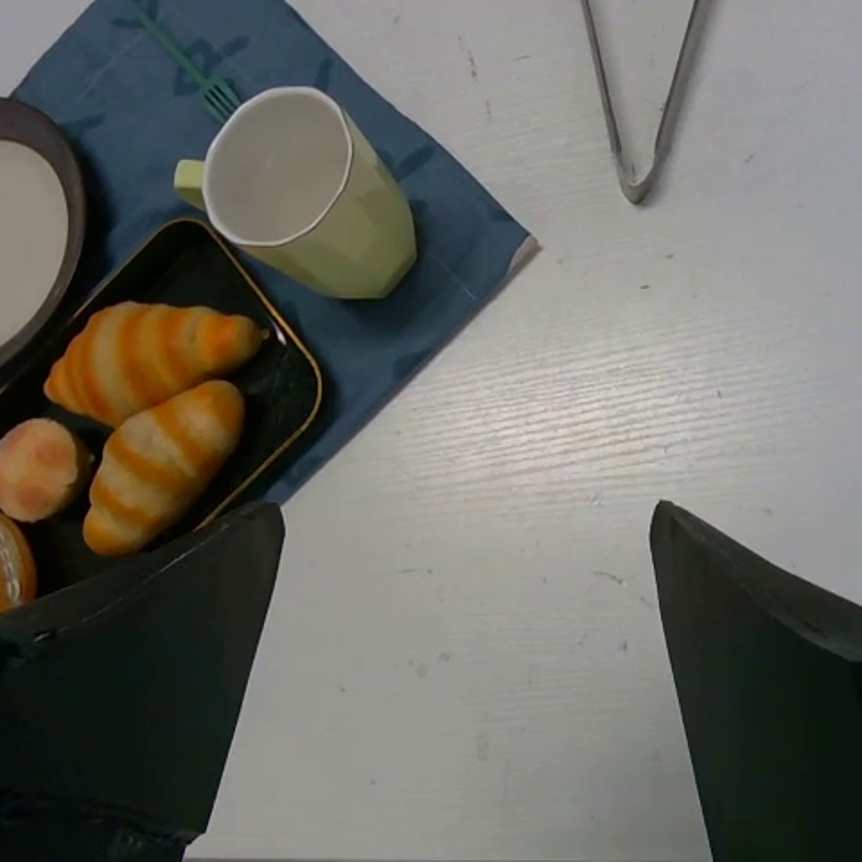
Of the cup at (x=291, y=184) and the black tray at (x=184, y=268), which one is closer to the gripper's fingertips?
the cup

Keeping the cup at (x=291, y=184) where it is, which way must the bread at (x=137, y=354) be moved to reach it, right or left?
right

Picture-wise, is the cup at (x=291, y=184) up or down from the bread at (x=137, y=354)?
up

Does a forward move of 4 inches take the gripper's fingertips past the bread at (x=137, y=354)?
no

